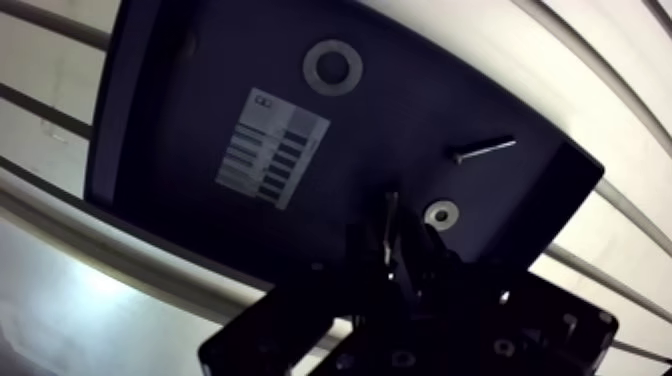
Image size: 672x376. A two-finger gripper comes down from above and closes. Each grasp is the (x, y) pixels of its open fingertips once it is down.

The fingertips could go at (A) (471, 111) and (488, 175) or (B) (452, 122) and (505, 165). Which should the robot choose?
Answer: A

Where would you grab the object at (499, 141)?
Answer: [[469, 108], [489, 177]]

